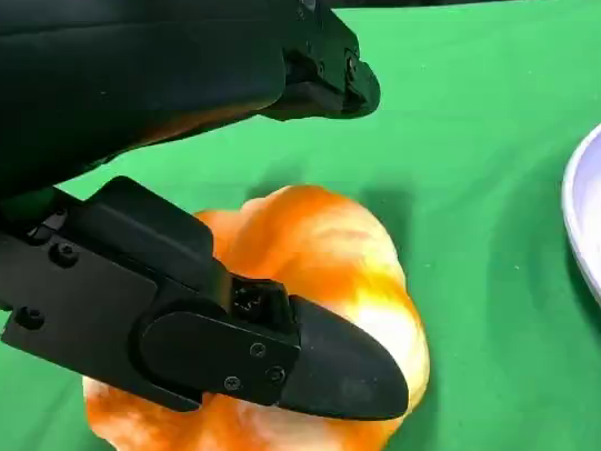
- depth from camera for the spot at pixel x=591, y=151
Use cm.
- 16.8cm
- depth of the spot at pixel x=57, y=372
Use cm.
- 16.0cm
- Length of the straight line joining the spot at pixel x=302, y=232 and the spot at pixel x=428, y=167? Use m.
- 0.112m
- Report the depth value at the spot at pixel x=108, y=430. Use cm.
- 10.3cm
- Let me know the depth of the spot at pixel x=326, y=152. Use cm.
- 24.3cm
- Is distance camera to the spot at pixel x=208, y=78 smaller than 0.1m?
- yes
